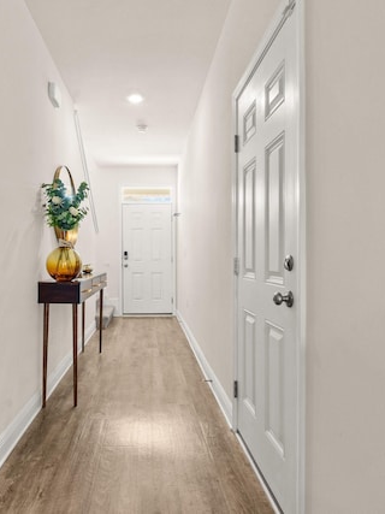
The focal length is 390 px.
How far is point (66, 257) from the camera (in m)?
2.746
